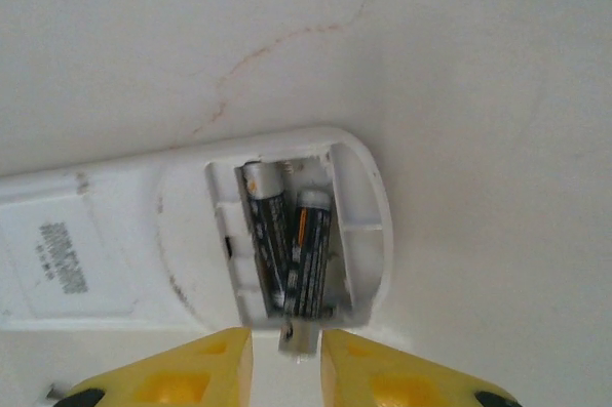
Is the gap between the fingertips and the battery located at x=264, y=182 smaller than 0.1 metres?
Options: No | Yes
Yes
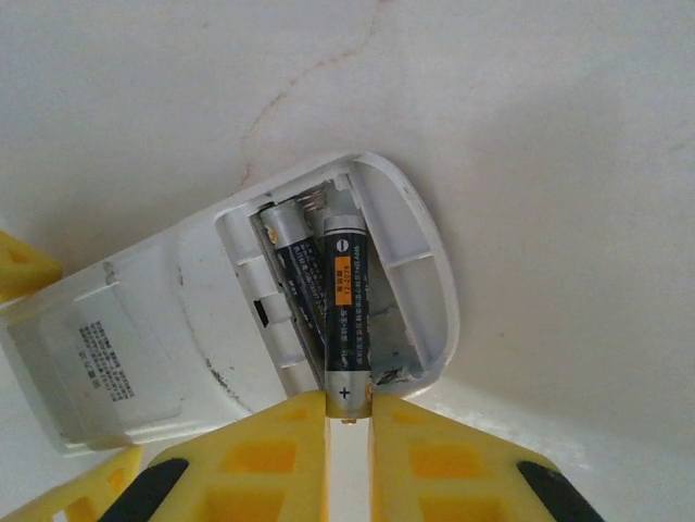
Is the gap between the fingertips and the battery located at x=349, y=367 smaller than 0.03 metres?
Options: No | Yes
Yes
